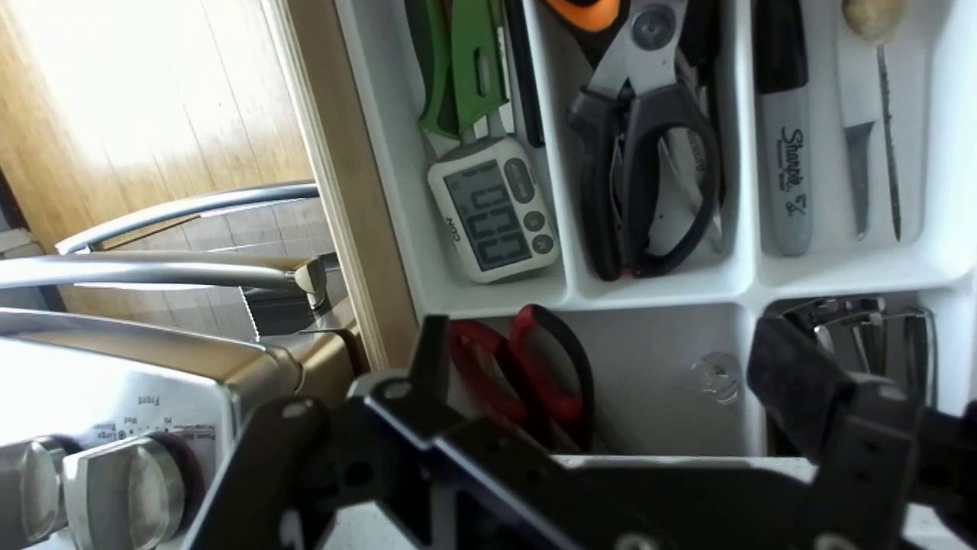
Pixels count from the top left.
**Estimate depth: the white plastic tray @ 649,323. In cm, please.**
35.0 centimetres

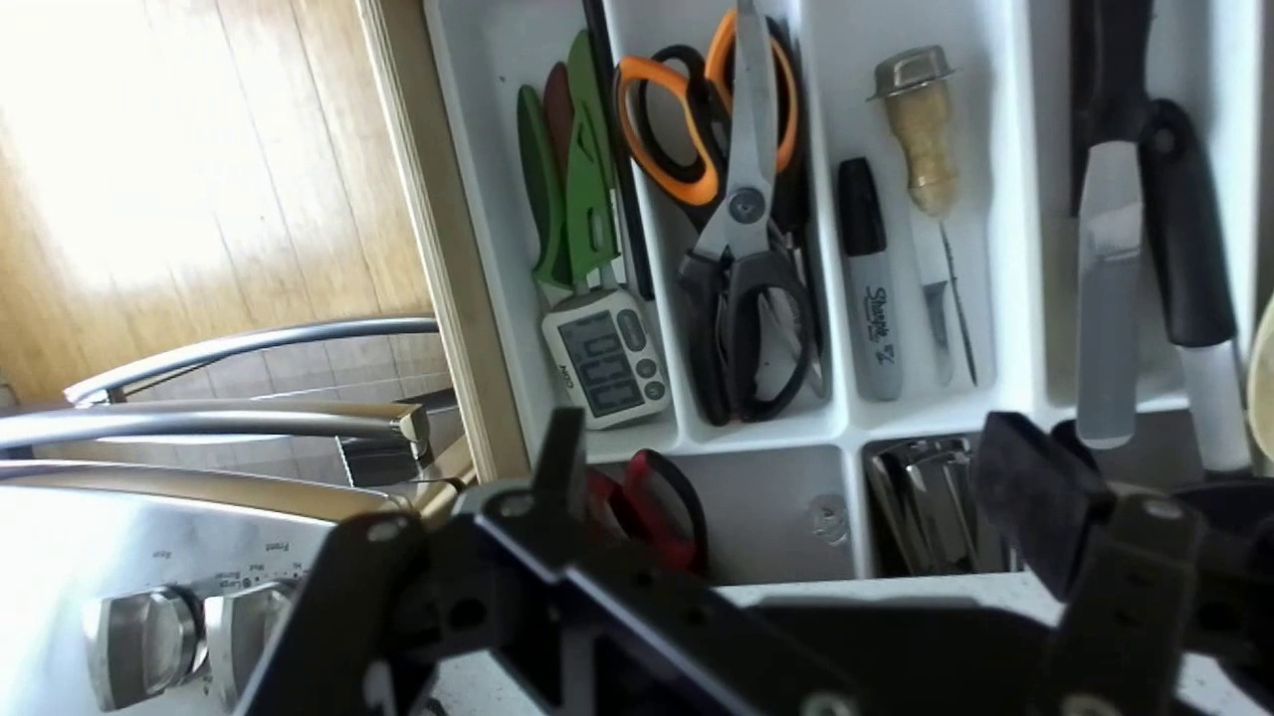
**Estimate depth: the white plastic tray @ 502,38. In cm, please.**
44.0 centimetres

